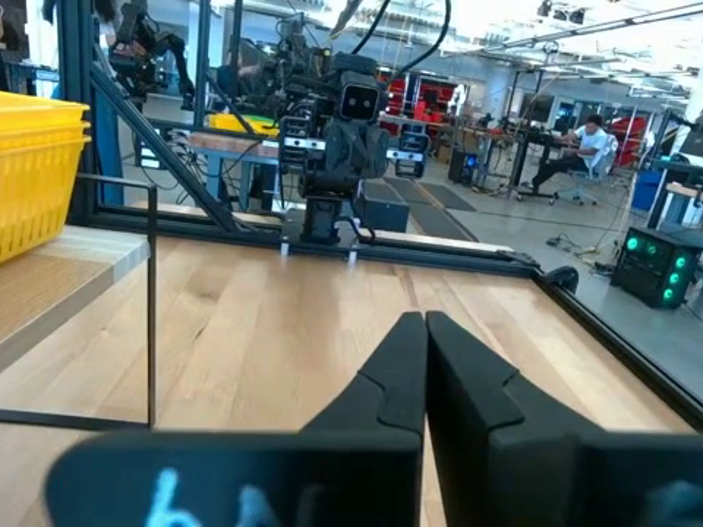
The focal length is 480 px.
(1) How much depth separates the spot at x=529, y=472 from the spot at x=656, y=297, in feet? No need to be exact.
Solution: 11 feet
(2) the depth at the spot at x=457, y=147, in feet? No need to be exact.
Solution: 18 feet
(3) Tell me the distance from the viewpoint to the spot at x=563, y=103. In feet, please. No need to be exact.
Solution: 17 feet
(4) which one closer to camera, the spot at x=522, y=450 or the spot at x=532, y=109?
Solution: the spot at x=522, y=450
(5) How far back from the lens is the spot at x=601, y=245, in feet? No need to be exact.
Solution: 16 feet
